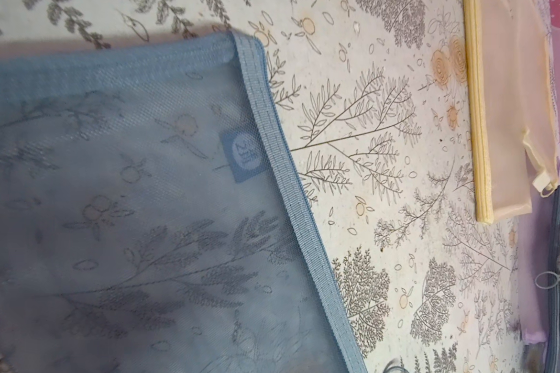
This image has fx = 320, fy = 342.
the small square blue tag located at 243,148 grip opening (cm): 1.7
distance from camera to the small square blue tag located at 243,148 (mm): 141
